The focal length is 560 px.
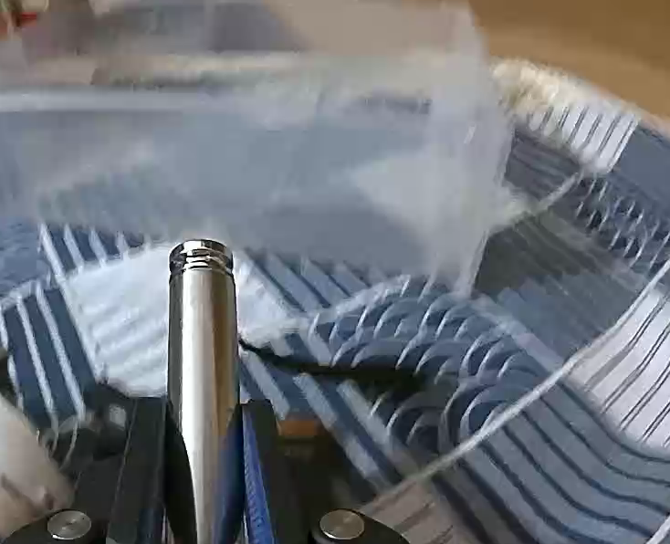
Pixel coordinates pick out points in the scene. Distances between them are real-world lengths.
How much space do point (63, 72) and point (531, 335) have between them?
0.331 metres

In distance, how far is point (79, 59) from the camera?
34.1 cm

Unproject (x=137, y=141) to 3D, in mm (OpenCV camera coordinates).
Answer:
(-75, -51, 205)

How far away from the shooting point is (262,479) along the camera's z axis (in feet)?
0.283

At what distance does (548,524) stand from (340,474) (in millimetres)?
68

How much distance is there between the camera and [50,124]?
0.202m

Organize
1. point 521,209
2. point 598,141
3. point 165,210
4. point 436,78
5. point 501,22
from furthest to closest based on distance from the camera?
point 501,22 > point 436,78 > point 598,141 > point 521,209 > point 165,210

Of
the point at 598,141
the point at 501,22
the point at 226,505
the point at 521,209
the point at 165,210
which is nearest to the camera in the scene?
the point at 226,505

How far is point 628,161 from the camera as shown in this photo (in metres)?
0.307

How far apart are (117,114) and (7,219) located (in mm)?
101

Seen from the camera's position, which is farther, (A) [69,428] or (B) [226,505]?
(A) [69,428]

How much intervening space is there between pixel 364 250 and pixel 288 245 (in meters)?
0.032

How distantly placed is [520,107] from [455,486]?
0.269 metres

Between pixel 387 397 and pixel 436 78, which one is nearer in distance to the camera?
pixel 387 397

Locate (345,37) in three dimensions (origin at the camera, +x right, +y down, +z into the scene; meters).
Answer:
(0.012, -0.143, 0.327)

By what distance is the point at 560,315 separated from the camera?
8.71 inches

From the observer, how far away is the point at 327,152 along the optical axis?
19.7cm

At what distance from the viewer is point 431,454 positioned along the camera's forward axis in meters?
0.172

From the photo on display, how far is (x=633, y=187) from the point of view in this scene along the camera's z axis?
0.290m

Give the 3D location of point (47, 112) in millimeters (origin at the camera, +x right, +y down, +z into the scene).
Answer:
(-112, -66, 198)

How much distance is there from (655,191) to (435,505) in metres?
0.233

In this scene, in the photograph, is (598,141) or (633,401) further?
(598,141)

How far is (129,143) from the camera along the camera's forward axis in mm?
205
